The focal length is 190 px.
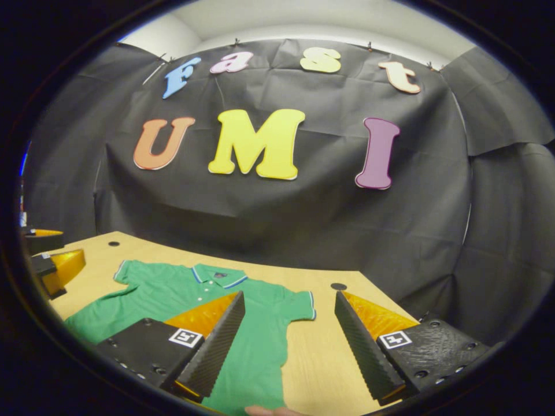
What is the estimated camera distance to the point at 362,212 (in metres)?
0.62

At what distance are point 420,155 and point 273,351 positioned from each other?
32.91 inches

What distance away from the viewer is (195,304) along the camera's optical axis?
0.34 metres

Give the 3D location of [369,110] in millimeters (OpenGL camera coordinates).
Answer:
(357, 452, -573)

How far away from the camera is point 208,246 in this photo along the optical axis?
69.3 cm

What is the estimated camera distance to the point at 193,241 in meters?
0.69

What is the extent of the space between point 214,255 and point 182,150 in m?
0.51

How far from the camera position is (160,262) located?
1.648 ft

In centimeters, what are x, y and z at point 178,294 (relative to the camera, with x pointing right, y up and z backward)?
(-24.5, -23.2, -35.5)

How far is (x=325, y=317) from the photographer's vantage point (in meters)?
0.35

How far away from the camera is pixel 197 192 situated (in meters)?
0.66

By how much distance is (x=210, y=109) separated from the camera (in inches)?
26.39

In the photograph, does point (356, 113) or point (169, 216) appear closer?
point (356, 113)

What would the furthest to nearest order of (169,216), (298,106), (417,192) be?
(169,216) → (298,106) → (417,192)

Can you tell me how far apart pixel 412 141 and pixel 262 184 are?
624 millimetres

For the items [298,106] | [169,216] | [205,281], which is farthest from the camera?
[169,216]

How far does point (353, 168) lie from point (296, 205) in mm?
253

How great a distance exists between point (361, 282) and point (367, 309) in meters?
0.54

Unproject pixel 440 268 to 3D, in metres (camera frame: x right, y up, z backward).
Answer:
(0.606, -0.255, -0.453)

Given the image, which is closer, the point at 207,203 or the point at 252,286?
the point at 252,286

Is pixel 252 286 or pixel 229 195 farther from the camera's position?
pixel 229 195

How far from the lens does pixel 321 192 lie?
2.048 ft

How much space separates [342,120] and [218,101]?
53.9cm
